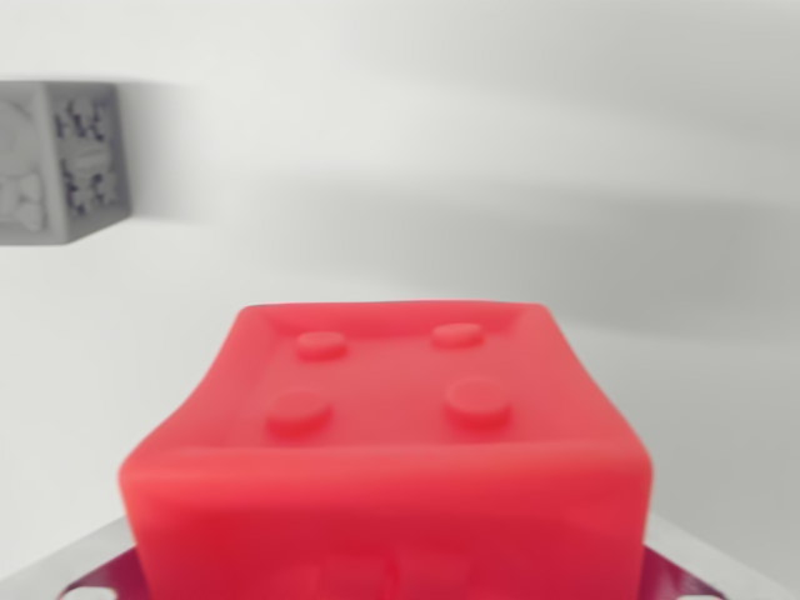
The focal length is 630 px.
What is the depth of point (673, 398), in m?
0.290
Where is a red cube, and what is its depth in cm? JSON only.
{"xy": [413, 490], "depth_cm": 6.8}
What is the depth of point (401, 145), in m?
0.259
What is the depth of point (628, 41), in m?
0.248
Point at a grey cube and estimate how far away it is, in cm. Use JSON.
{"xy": [63, 161], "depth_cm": 21.5}
